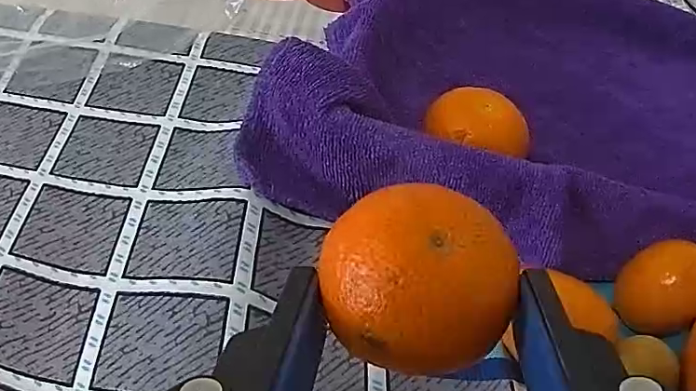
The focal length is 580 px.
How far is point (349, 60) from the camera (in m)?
0.212
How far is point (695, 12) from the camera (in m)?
0.376
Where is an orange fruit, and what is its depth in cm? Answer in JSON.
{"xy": [419, 274], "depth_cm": 10.0}
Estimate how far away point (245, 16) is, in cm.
30.1
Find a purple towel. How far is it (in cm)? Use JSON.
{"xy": [668, 123], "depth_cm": 29.1}
